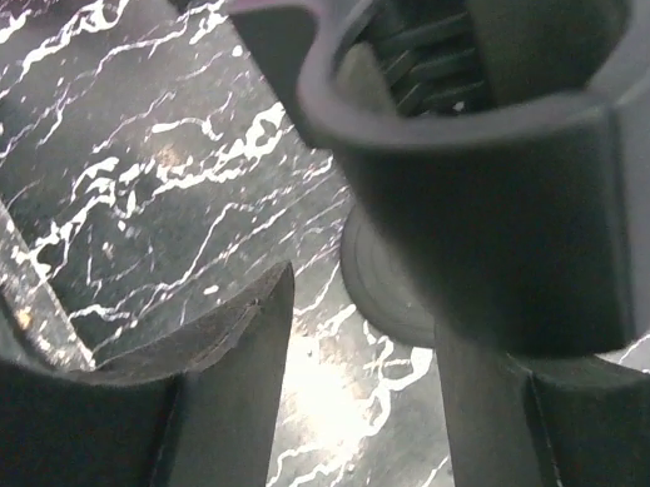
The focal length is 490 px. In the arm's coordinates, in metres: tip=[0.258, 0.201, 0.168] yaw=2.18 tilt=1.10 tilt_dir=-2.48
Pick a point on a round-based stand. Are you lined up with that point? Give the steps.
Round-based stand: pixel (375, 282)
Where the gripper would land if lowered vertically: (389, 300)
Error right in the image ≈ -0.010 m
Error up in the image ≈ 0.010 m
Image right, in the arm's axes = (cos(yaw), sin(yaw)) = (cos(2.18), sin(2.18)) = (-0.572, 0.820)
Image up, in the arm's axes = (-sin(yaw), cos(yaw)) = (-0.820, -0.572)
Move = error right · image right + error up · image up = -0.010 · (-0.572, 0.820) + 0.010 · (-0.820, -0.572) = (-0.002, -0.014) m
Target = tip + move = (0.258, 0.201) + (-0.002, -0.014) = (0.256, 0.187) m
Length of the move = √((-0.002)² + (-0.014)²) = 0.014 m
Lined up (within 0.02 m)? 0.014 < 0.02, so yes
